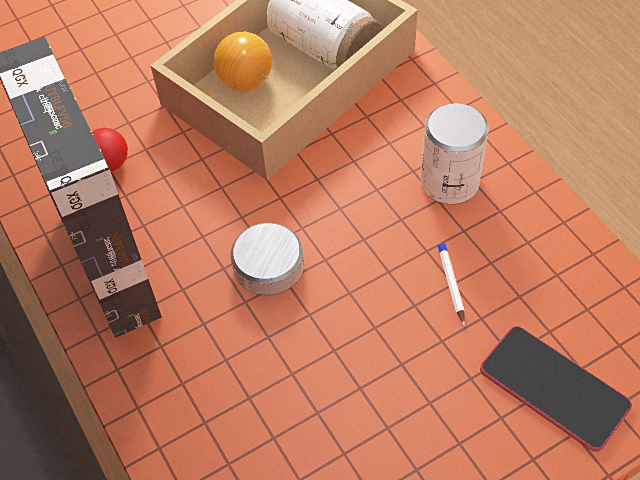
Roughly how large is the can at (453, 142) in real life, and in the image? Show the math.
Actual span ≈ 12.4 cm
Opposite edges: (444, 203), (460, 104)
Span in the image = √((460 - 444)² + (203 - 104)²) = 100 px
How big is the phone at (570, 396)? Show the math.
Actual span ≈ 15.2 cm
Opposite edges: (496, 345), (616, 428)
Span in the image = √((616 - 496)² + (428 - 345)²) = 146 px
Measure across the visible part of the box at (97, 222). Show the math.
Actual span ≈ 33.6 cm
Opposite edges: (19, 45), (142, 325)
Span in the image = √((142 - 19)² + (325 - 45)²) = 306 px
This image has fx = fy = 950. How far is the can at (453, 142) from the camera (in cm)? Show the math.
Distance from the camera = focal length × actual span / span in the image = 950 × 12.4 / 100 = 117.8 cm
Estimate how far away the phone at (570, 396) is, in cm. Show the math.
Distance from the camera = focal length × actual span / span in the image = 950 × 15.2 / 146 = 98.9 cm
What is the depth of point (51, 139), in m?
0.890
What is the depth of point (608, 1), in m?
2.486
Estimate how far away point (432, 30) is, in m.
2.450
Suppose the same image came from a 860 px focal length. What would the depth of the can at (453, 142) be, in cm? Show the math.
Distance from the camera = focal length × actual span / span in the image = 860 × 12.4 / 100 = 106.6 cm
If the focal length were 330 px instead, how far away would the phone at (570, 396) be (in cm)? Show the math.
Distance from the camera = focal length × actual span / span in the image = 330 × 15.2 / 146 = 34.4 cm
